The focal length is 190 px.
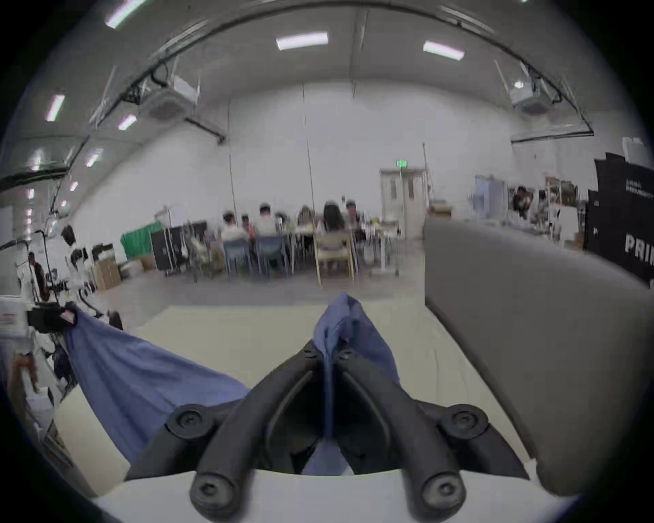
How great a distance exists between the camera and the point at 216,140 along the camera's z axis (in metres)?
5.050

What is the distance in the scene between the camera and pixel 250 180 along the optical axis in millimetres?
5480

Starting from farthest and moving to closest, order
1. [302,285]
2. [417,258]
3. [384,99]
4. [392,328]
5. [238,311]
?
1. [384,99]
2. [417,258]
3. [302,285]
4. [238,311]
5. [392,328]

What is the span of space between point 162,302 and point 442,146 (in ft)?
27.825

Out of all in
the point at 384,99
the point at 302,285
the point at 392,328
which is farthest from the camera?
the point at 384,99

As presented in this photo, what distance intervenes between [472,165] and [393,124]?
3.184m

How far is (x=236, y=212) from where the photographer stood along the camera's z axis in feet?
18.934

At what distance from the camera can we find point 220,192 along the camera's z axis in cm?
558.1

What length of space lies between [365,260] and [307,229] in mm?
1262

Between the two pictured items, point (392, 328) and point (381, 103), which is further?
point (381, 103)

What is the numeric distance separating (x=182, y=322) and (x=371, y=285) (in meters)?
2.332

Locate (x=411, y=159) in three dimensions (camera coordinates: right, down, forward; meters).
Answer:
(2.658, -3.213, 5.154)

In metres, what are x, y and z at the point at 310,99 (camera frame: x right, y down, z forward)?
(-0.517, -5.104, 4.679)

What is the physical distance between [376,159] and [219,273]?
531.9 centimetres

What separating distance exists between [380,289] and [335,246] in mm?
950

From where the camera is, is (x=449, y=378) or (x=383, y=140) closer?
(x=449, y=378)

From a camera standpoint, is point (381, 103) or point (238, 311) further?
point (381, 103)

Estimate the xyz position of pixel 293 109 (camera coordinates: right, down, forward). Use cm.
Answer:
(-104.7, -475.5, 480.0)

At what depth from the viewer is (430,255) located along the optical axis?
3.285 ft

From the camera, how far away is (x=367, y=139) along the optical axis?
5042 millimetres

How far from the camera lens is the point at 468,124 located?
456.2cm

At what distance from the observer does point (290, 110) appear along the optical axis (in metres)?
4.802

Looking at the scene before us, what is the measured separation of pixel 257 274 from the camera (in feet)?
12.324
